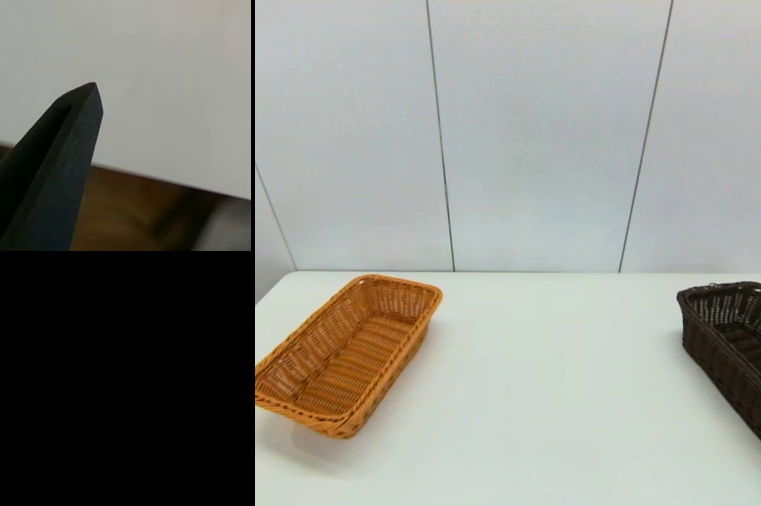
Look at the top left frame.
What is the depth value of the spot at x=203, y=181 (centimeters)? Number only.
34.9

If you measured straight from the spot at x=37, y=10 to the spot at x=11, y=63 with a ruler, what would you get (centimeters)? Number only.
3.7

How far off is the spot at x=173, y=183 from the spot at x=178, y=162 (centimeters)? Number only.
1.5

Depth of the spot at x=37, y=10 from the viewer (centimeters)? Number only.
34.9

